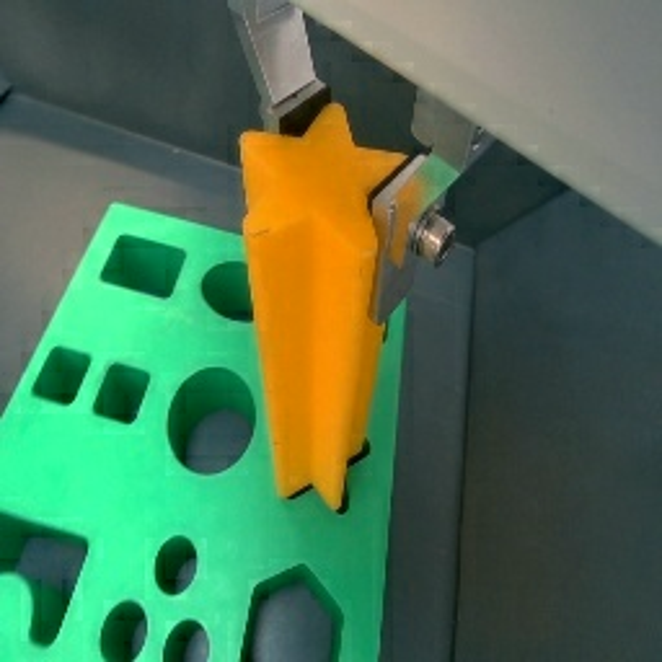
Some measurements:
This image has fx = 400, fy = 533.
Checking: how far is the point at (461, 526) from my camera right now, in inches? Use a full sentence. In camera coordinates, the point at (461, 526) has a depth of 10.9 inches.
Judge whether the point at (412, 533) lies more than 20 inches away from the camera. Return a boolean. false
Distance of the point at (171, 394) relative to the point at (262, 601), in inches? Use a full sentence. A straight line from the point at (262, 601) to the point at (171, 394) would be 4.3 inches long.
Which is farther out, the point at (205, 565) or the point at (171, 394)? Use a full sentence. Seen from the camera, of the point at (205, 565) and the point at (171, 394) the further one is the point at (171, 394).
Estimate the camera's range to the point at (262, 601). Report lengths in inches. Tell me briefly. The scene depth at the point at (262, 601) is 9.4 inches.
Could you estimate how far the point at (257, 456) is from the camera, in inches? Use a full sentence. In this image, the depth of the point at (257, 456) is roughly 9.4 inches.
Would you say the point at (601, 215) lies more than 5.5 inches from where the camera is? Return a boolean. true
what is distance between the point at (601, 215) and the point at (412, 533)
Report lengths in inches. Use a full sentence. As the crow flies, the point at (601, 215) to the point at (412, 533) is 8.9 inches.
